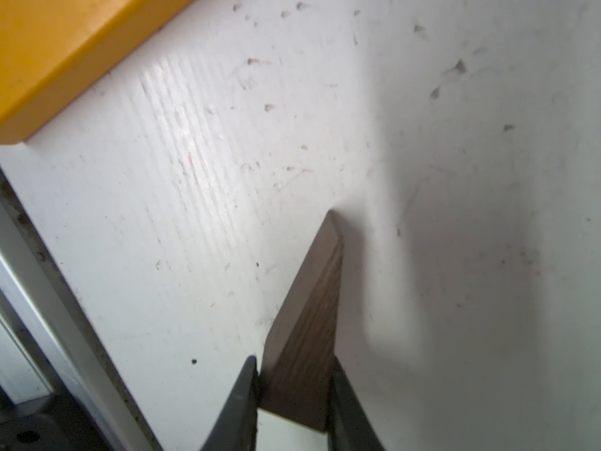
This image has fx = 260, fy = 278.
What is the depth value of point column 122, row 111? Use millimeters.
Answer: 85 millimeters
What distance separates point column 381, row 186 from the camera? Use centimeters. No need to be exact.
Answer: 9 centimeters
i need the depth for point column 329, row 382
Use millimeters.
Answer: 82 millimeters
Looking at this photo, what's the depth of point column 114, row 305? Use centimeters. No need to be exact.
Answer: 11 centimeters
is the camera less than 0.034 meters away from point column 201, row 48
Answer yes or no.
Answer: no
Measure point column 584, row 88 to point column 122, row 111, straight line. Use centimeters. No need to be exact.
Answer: 15 centimeters
